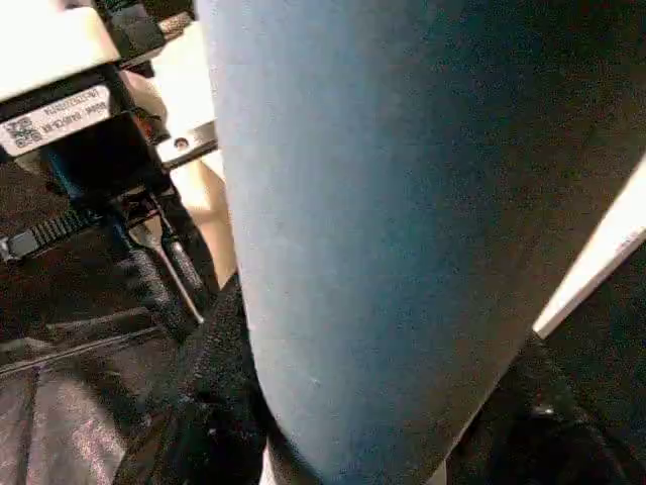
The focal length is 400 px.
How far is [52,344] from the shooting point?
273mm

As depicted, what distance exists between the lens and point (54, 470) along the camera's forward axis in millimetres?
216

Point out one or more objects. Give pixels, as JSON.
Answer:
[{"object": "leg", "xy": [385, 231]}]

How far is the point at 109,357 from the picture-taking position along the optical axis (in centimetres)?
26.5
